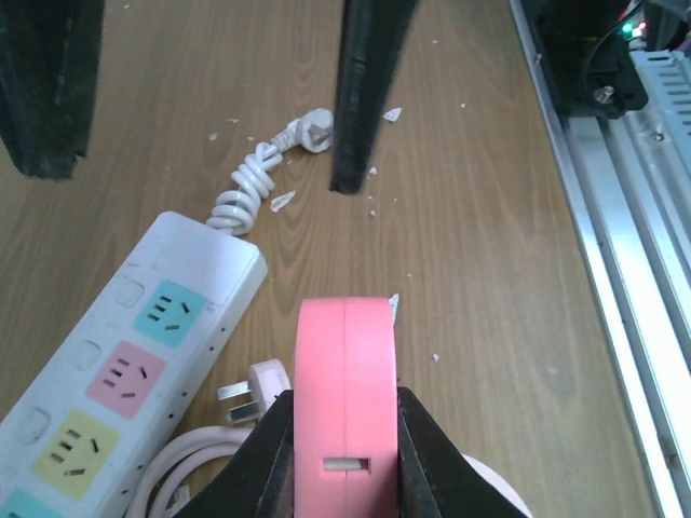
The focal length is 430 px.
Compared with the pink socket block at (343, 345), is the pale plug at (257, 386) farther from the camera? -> yes
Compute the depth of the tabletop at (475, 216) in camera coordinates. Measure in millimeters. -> 303 millimeters or so.
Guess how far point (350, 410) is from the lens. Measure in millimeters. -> Looks like 66 millimeters.
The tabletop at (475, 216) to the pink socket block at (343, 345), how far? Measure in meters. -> Looks like 0.255 meters.
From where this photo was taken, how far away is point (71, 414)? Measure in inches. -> It's roughly 8.9 inches from the lens.
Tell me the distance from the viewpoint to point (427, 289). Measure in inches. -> About 11.0 inches from the camera.
